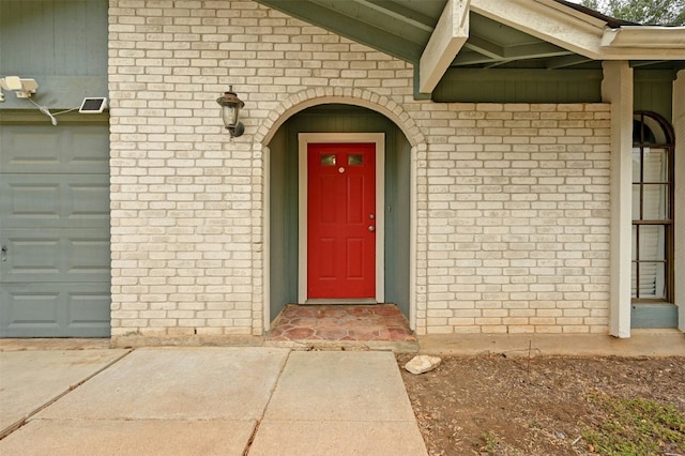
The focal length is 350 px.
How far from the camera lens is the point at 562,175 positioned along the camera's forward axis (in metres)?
3.25

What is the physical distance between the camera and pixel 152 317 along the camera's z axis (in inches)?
126

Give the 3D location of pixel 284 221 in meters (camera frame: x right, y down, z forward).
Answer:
(-0.71, -0.08, 4.25)

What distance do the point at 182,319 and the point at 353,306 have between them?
6.37 ft

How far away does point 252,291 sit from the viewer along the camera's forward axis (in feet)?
10.6

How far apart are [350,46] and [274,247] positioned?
214 centimetres

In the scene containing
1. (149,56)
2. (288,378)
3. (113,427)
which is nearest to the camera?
(113,427)

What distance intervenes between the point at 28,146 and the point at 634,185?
5916mm

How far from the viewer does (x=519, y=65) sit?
129 inches

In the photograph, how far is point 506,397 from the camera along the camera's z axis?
99.5 inches

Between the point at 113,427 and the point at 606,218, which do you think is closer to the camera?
the point at 113,427

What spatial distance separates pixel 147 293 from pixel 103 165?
1313 millimetres

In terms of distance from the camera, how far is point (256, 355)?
9.97ft

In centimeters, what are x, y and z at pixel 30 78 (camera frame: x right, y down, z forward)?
(-288, -138, 322)

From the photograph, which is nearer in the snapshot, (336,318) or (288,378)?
(288,378)

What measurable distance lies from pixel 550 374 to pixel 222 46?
160 inches

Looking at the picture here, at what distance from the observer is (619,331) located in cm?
312

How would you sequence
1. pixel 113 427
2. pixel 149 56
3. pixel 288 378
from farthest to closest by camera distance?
pixel 149 56 → pixel 288 378 → pixel 113 427

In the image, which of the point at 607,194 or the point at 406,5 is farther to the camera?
the point at 607,194

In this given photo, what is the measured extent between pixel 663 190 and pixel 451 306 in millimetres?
2430

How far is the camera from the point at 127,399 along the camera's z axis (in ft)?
7.77

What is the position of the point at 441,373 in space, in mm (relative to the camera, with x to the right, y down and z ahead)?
(823, 1205, 2896)

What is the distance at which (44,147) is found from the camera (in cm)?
336
